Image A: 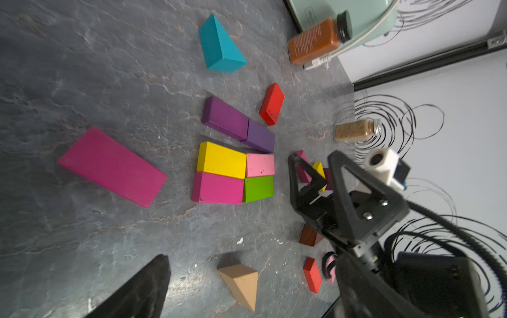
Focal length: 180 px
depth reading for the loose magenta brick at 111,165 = 124 millimetres.
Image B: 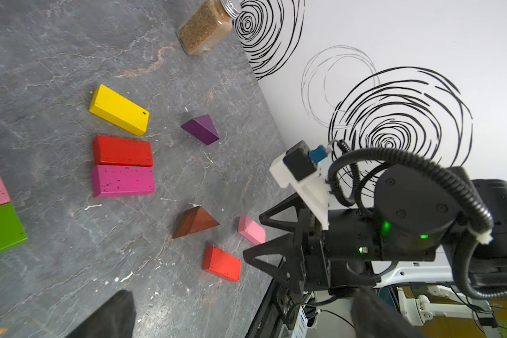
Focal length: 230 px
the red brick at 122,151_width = 30 millimetres.
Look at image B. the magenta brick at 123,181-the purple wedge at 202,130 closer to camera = The magenta brick.
